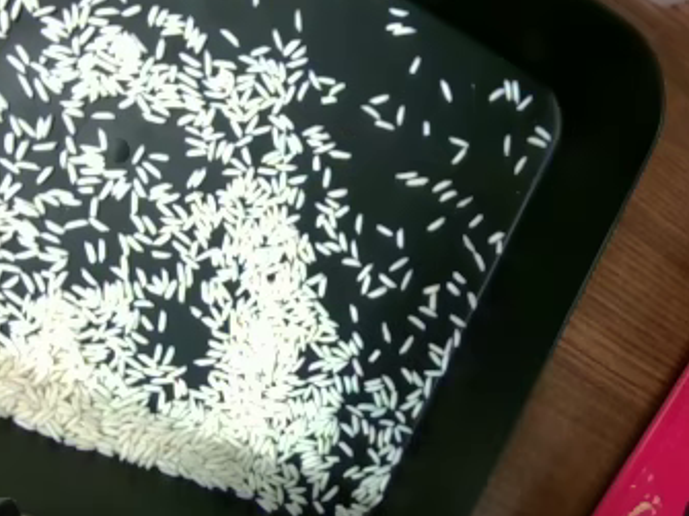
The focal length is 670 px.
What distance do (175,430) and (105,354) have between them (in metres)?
0.032

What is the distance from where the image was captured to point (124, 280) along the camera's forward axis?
0.201 meters

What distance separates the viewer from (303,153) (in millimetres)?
208

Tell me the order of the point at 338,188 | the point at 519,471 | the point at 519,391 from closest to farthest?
the point at 519,391
the point at 338,188
the point at 519,471

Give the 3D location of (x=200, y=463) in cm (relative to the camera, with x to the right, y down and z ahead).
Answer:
(-4.6, 6.5, 20.8)

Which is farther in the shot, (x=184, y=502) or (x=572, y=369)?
(x=572, y=369)

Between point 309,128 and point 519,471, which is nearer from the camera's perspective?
point 309,128

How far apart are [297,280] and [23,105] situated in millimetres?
93

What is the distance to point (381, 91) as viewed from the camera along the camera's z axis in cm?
21.1

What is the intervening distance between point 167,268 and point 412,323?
79 millimetres

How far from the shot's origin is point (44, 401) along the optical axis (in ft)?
0.650

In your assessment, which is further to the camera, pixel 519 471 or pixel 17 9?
pixel 519 471

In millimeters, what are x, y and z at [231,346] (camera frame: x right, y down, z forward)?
(-35, 28, 208)

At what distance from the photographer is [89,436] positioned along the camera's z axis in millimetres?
201

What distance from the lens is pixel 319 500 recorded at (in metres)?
0.216

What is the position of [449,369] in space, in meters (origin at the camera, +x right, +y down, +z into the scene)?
(0.035, 0.037, 0.221)

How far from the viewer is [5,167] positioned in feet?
0.635

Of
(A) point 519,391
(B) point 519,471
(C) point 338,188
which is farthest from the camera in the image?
(B) point 519,471

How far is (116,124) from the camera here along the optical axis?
0.649 ft

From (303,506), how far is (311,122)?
12.4 centimetres

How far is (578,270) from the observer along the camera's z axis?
0.619 feet

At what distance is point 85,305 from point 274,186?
0.219 ft

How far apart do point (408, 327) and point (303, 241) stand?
44 millimetres
